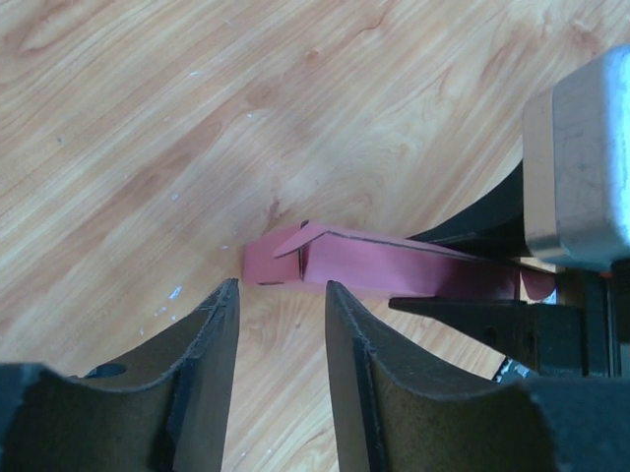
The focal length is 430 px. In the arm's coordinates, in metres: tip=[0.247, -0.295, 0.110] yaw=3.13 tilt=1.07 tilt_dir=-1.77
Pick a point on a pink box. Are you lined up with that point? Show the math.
Pink box: at (304, 255)
Where the gripper would land if lowered vertically: (221, 293)
Gap right in the image: about 0.019 m
Gap up in the image: about 0.015 m
Image right, in the arm's axes = (cos(yaw), sin(yaw)) = (cos(3.13), sin(3.13)) = (-1.000, 0.012)
Image up, in the arm's axes = (-sin(yaw), cos(yaw)) = (-0.012, -1.000)
Move = gap right * image right + gap up * image up = 0.019 * (-1.000, 0.012) + 0.015 * (-0.012, -1.000) = (-0.019, -0.015) m
Goal = tip + move = (0.247, -0.295) + (-0.019, -0.015) = (0.228, -0.310) m
Distance to move = sqrt((-0.019)^2 + (-0.015)^2) = 0.024 m
Lined up (within 0.02 m)? 0.024 >= 0.02, so no
